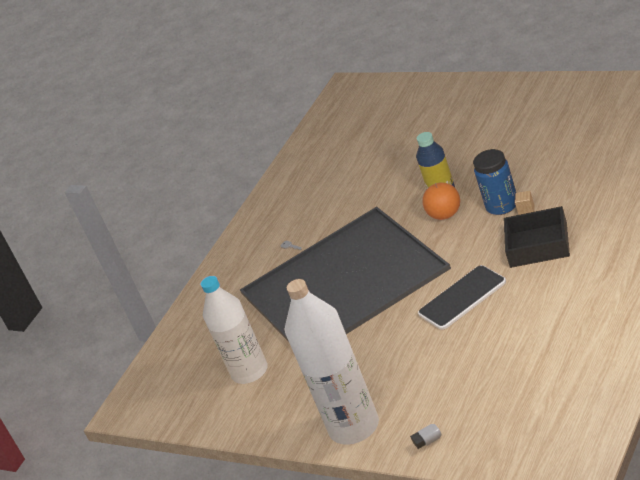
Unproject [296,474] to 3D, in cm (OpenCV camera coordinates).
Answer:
(-5.8, 58.0, 379.9)

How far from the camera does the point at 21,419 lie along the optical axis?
429.9 centimetres

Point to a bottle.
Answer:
(432, 161)

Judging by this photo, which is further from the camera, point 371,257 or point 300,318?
point 371,257

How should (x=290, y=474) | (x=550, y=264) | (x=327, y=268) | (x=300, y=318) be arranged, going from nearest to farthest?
(x=300, y=318)
(x=550, y=264)
(x=327, y=268)
(x=290, y=474)

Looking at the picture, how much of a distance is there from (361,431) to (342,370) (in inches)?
5.25

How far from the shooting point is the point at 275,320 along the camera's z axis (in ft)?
9.255

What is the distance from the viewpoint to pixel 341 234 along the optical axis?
2.965m

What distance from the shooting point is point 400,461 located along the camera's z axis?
2450mm

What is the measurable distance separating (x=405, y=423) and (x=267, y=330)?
40.2cm

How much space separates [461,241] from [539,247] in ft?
0.604

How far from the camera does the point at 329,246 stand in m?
2.947

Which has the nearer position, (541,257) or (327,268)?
(541,257)

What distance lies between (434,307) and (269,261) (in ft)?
1.343

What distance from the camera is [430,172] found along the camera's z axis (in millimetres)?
2929

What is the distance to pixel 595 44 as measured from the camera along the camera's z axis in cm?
489.5

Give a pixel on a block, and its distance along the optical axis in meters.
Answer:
(524, 202), 2.816 meters

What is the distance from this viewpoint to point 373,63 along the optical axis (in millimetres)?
5221

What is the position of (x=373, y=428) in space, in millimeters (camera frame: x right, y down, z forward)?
(88, 309, 2518)
